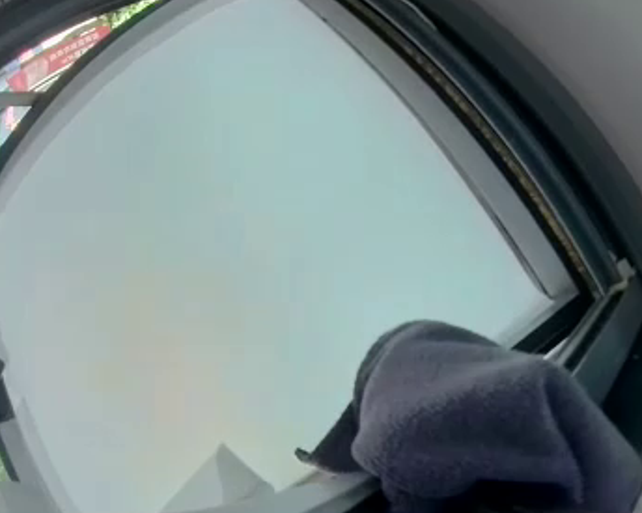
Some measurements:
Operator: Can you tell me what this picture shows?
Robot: A dark greyish-purple cloth sits at the lower right in front of a large, pale, blank panel with a dark frame, with a bit of red and greenery visible at the upper left.
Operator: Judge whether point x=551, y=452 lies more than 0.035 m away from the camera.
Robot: Yes.
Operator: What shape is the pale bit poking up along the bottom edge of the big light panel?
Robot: Pointed, like a triangle
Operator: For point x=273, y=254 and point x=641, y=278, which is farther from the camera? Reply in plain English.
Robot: Point x=273, y=254 is further away.
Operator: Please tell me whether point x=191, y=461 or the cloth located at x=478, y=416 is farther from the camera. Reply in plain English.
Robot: Point x=191, y=461 is more distant.
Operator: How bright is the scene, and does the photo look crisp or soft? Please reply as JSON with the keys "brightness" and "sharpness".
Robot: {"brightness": "bright", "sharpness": "soft"}
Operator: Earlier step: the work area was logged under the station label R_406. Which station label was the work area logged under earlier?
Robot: The work area was logged under station label R_406.
